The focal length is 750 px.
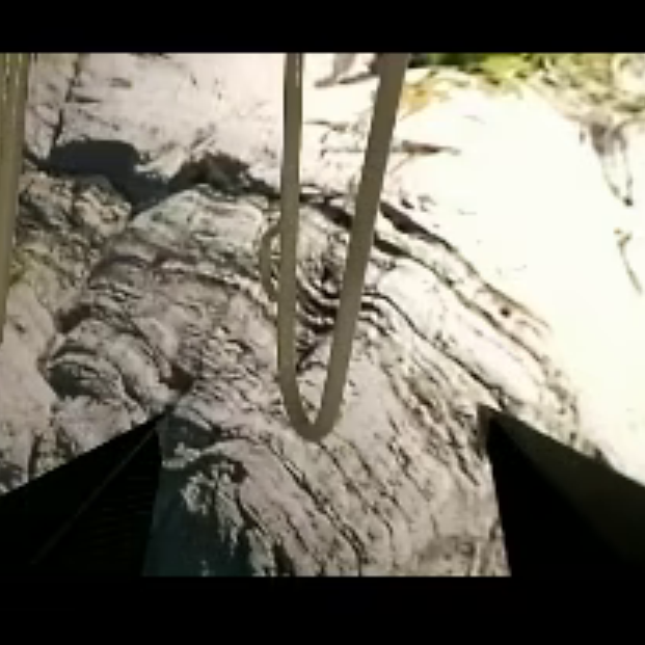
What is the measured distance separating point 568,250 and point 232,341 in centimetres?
12.9

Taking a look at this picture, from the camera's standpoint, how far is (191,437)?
30.2 centimetres

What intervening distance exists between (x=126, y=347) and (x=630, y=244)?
0.642 feet

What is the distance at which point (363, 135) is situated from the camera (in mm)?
271

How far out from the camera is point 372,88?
0.27m

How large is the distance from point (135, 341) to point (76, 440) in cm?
5.3

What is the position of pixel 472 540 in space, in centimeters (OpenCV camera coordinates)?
(5.4, 7.9, 27.1)

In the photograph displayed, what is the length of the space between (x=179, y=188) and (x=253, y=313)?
5.8cm

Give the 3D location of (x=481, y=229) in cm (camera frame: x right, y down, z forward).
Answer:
(5.5, -3.2, 26.1)

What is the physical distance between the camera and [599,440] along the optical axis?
255mm

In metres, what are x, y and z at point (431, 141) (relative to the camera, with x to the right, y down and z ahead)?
(0.038, -0.064, 0.264)

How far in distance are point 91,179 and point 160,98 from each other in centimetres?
4.5

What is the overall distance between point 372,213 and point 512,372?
0.07 m

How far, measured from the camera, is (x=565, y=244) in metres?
0.25

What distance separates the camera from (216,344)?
0.30m

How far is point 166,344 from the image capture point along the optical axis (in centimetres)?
30.3

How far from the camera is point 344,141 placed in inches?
10.77

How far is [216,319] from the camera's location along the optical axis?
0.968 feet
